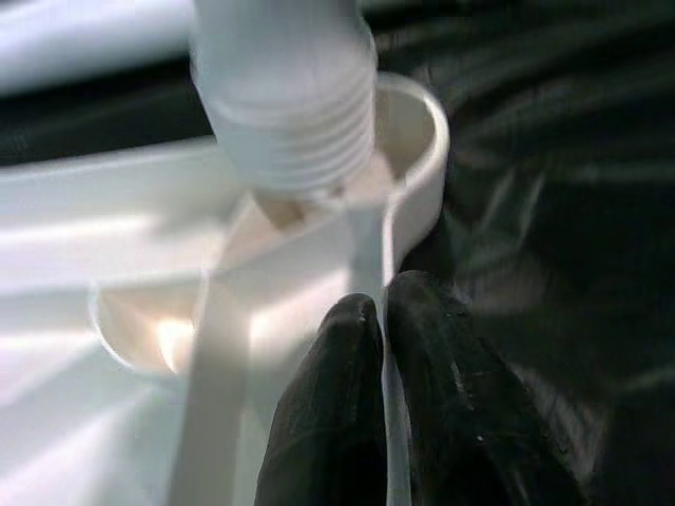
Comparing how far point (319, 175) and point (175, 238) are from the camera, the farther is point (175, 238).
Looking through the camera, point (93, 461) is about fourteen centimetres away.
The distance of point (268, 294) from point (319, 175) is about five centimetres.
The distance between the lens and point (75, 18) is twenty-one centimetres.
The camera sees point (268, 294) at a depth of fifteen centimetres.
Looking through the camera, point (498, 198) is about fifteen centimetres away.
